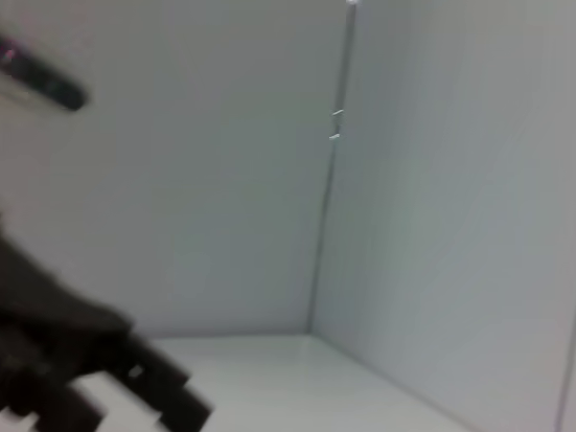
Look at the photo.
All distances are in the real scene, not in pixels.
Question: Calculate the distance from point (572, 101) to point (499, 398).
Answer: roughly 0.266 m

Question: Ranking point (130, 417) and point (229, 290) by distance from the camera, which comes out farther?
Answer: point (229, 290)

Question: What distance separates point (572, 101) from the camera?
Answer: roughly 0.530 m

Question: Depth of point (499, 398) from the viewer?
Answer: roughly 0.568 m

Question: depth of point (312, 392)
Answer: roughly 0.630 m

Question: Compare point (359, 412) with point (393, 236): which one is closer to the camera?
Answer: point (359, 412)

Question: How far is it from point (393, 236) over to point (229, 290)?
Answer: roughly 0.218 m

